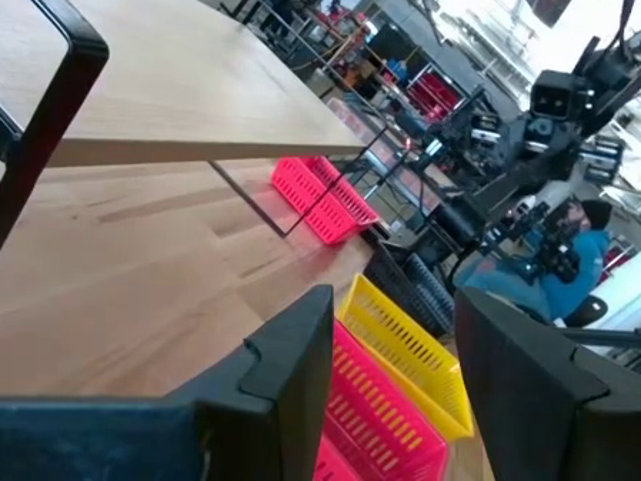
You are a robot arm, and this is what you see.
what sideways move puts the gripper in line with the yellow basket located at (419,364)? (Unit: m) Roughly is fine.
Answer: Right 0.05m
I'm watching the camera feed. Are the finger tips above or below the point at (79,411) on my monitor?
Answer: Above
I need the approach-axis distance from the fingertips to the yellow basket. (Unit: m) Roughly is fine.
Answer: 0.32m
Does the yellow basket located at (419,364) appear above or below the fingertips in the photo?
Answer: Below
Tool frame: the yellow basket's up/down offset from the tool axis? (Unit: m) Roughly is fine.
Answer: Down 0.25m
